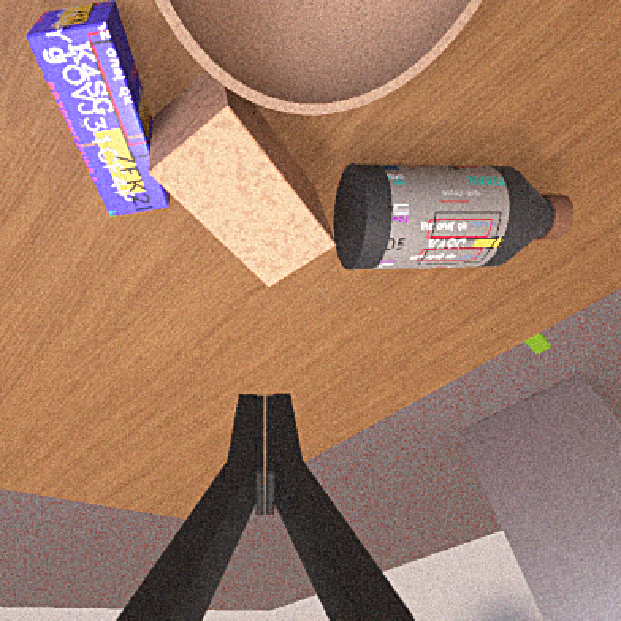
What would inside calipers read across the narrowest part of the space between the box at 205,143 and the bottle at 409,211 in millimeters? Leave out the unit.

15

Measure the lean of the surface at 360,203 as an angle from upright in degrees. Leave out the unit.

1

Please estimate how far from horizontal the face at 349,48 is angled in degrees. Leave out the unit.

58

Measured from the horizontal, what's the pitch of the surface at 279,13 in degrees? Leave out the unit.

40

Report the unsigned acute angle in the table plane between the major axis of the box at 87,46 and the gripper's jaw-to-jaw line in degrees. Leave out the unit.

83

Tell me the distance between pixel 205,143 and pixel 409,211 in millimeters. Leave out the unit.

119

